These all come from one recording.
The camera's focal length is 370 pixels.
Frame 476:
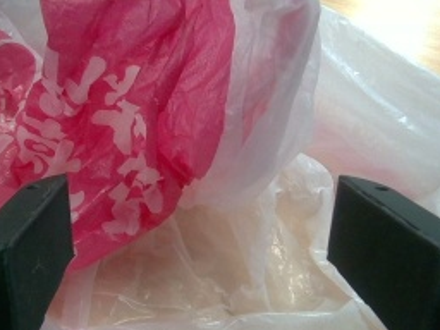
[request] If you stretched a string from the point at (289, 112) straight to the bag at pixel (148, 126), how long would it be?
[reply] about 5 cm
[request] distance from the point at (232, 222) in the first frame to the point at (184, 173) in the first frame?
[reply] about 5 cm
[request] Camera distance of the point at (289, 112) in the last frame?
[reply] about 12 cm
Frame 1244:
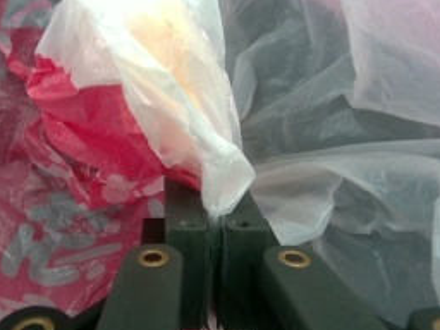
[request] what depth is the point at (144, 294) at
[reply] about 6 cm
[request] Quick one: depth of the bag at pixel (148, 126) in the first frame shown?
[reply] about 13 cm
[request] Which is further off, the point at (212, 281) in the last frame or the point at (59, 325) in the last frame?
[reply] the point at (212, 281) in the last frame
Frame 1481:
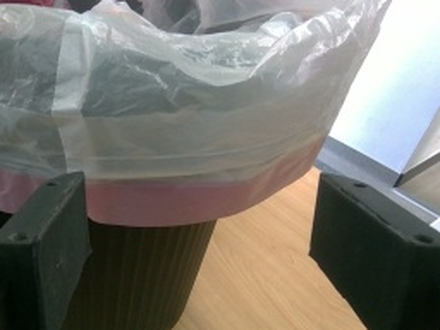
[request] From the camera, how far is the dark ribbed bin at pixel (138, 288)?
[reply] about 24 cm
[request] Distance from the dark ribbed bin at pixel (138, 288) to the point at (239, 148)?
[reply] about 15 cm
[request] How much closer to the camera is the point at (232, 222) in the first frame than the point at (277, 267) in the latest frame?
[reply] 26 cm
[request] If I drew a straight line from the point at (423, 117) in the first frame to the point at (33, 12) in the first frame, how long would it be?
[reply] about 20 cm
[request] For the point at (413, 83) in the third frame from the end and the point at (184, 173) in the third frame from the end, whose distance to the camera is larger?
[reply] the point at (413, 83) in the third frame from the end
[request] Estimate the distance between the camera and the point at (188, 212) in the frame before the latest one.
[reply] about 9 cm
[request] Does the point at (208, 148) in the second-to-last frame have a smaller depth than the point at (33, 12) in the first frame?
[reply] yes
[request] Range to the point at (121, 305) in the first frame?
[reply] about 16 cm
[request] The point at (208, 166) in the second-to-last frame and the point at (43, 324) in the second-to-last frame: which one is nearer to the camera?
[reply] the point at (43, 324) in the second-to-last frame
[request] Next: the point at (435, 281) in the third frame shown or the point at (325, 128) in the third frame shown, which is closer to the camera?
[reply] the point at (435, 281) in the third frame shown
